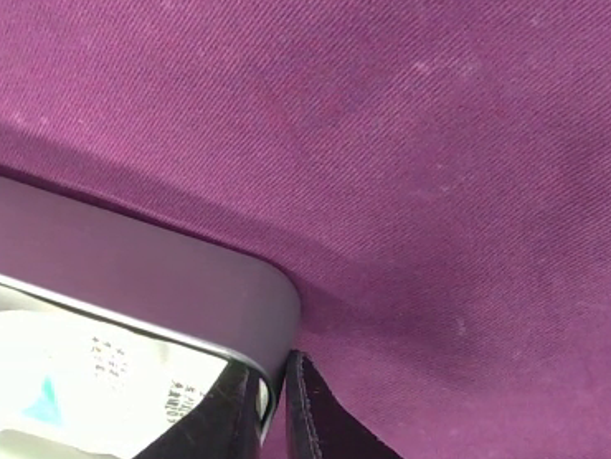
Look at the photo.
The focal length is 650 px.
[INFO] the point at 524,223 camera depth: 12.4 centimeters
[INFO] camera-to-point at 334,222 distance: 13.5 centimeters
[INFO] sensor-to-point at 192,174 distance: 13.6 centimeters
